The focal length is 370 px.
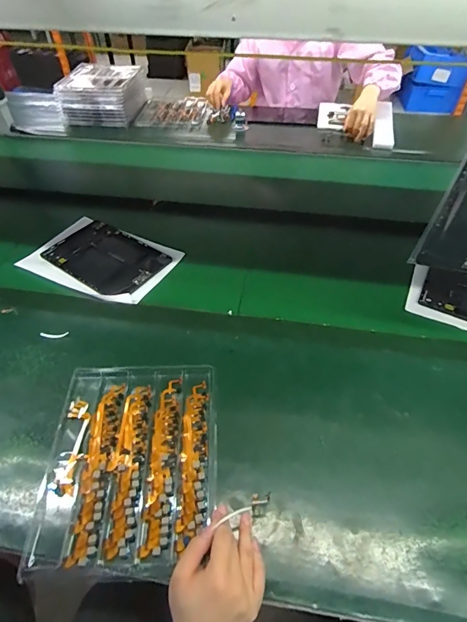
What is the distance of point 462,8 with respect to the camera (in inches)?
12.48

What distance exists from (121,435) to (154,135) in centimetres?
103.0

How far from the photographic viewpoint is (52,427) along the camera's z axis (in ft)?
1.771

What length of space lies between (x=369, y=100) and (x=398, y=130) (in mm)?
505

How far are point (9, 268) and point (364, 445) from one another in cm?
74.7

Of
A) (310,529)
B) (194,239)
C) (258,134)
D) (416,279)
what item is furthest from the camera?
(258,134)

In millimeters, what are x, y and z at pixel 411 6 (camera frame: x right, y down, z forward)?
(154, -264, 324)

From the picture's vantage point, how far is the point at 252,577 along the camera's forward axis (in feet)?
1.345

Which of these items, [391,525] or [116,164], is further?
[116,164]

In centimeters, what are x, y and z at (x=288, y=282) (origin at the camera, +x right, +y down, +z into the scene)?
(10.6, -5.5, 72.5)

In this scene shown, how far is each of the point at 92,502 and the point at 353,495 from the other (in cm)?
33.2

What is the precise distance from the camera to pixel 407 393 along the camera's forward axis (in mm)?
568

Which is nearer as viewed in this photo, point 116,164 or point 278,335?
point 278,335

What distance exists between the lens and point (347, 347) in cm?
61.5

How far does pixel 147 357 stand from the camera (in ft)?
2.015

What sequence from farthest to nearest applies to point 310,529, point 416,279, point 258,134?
point 258,134 > point 416,279 > point 310,529

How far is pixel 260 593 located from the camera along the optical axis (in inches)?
15.96

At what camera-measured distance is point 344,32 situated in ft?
1.123

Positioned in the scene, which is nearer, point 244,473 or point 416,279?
point 244,473

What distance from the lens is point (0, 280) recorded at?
0.753 m

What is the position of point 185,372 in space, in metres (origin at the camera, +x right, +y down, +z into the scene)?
(-0.075, 0.097, 0.590)

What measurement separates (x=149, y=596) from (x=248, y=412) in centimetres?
31.4

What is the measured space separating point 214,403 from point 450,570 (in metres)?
0.343
